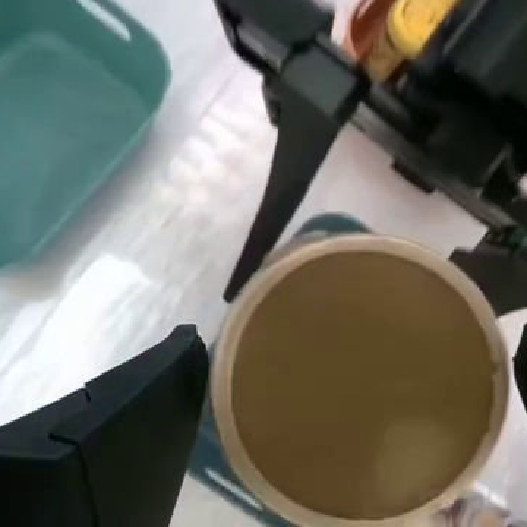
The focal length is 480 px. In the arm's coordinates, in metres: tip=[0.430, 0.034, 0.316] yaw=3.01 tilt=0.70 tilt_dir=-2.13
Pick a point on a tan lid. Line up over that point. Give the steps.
Tan lid: at (357, 382)
Spot straight below the gripper: (361, 350)
Gap right in the image ≈ -0.003 m
Gap up in the image ≈ -0.007 m
Image right, in the arm's axes = (cos(yaw), sin(yaw)) = (cos(3.01), sin(3.01)) = (-0.991, 0.131)
Image up, in the arm's axes = (-sin(yaw), cos(yaw)) = (-0.131, -0.991)
Move = gap right · image right + gap up · image up = -0.003 · (-0.991, 0.131) + (-0.007) · (-0.131, -0.991) = (0.004, 0.007) m
Goal = tip + move = (0.430, 0.034) + (0.004, 0.007) = (0.434, 0.041) m
Length of the move = √(0.004² + 0.007²) = 0.008 m
Lined up before moving (within 0.02 m)? 0.008 < 0.02, so yes
